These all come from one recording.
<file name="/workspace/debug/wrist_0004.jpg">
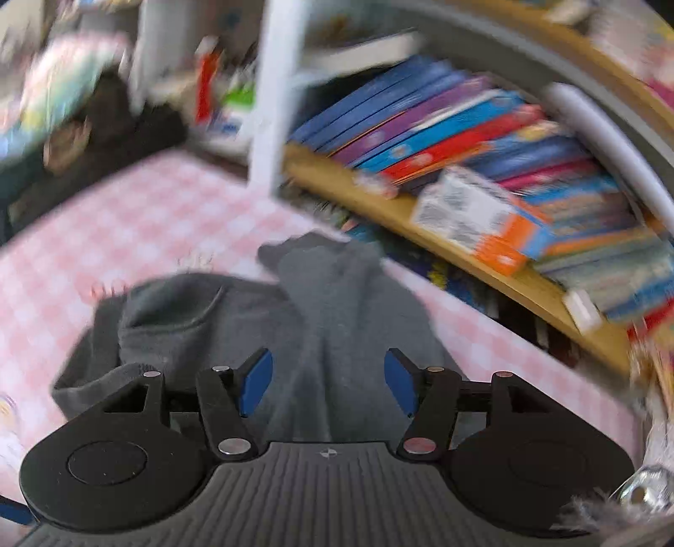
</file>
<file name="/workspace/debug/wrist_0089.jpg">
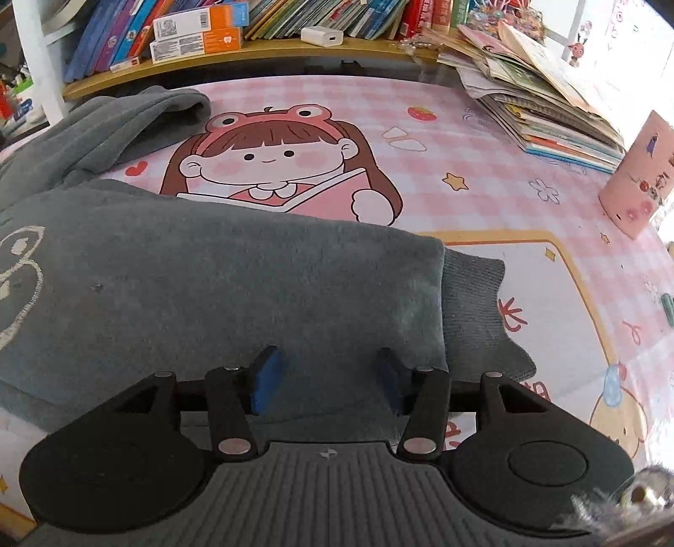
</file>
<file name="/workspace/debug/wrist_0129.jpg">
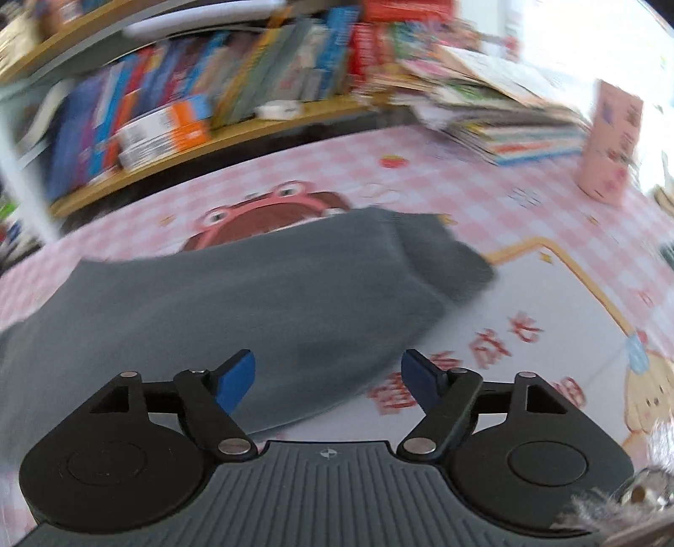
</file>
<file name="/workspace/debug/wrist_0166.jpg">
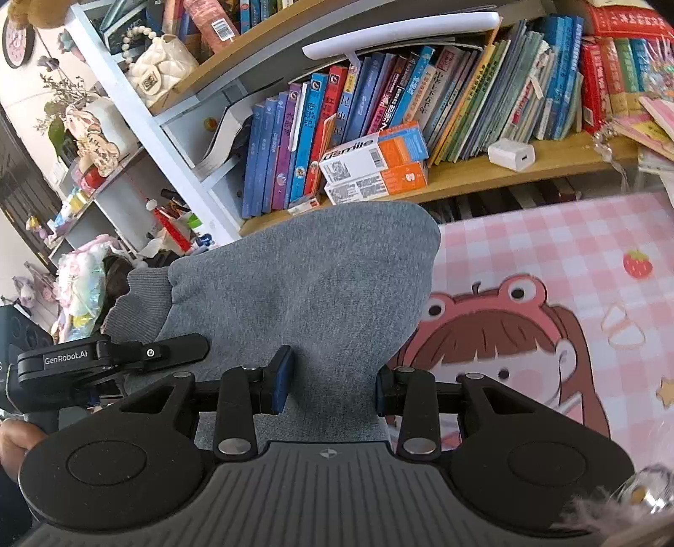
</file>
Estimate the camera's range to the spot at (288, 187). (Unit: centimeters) About 51.6 cm.
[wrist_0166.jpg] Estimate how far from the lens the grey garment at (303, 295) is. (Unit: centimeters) That's 14.7 cm.
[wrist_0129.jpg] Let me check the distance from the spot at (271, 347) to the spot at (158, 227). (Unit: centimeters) Looks like 26.2 cm.
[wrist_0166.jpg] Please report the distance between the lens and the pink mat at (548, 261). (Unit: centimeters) Around 26.2 cm.
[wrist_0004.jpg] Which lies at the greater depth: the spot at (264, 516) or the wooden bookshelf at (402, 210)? It would be the wooden bookshelf at (402, 210).
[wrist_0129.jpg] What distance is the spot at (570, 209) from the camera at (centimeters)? Roughly 28.2 cm.
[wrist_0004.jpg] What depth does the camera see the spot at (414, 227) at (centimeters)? Depth: 36.4 cm.
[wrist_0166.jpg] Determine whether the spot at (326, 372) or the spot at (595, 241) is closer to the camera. The spot at (326, 372) sits closer.
